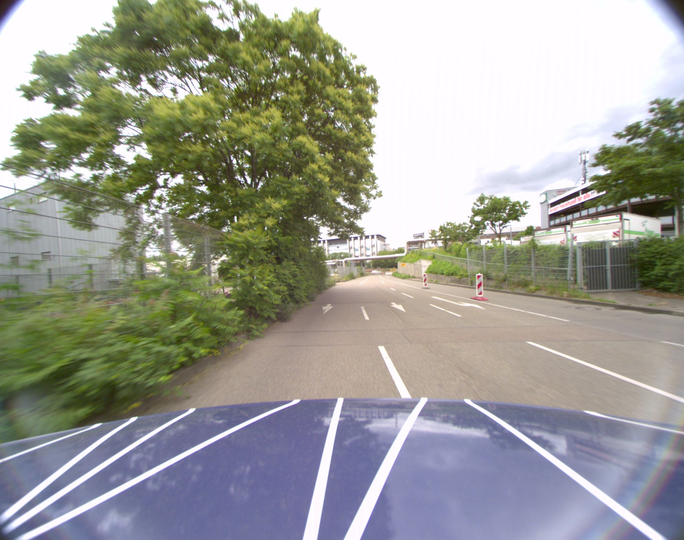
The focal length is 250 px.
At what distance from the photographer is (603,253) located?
10850mm

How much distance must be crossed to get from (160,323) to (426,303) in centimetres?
1003

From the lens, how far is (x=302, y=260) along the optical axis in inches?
413

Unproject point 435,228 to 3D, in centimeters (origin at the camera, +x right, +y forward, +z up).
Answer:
(1892, 5055, 842)

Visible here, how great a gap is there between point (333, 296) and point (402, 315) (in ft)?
29.1

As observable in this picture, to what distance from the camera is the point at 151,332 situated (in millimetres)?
3569

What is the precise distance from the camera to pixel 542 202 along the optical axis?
71403 mm

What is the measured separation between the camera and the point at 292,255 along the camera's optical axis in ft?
28.4

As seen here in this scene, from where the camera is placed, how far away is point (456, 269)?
24.6 m

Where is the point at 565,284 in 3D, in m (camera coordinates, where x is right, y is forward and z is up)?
(10.32, 11.48, -0.68)

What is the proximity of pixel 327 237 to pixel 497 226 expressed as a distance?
19.1 m

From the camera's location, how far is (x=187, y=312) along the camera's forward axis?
397 cm

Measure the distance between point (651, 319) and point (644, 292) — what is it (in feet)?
16.3

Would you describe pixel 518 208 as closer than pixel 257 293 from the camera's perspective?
No

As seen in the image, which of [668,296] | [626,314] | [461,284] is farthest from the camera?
[461,284]

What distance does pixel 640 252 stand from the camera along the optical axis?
10.5 metres

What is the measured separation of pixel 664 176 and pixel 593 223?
9980mm

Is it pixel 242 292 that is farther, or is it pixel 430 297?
pixel 430 297

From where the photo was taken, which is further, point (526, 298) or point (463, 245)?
point (463, 245)

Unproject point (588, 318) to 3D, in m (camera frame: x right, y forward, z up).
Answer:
(7.28, 7.33, -1.45)

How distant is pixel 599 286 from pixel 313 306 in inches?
508

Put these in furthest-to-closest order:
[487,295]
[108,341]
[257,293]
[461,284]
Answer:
[461,284] → [487,295] → [257,293] → [108,341]

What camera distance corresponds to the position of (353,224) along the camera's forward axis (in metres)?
17.5
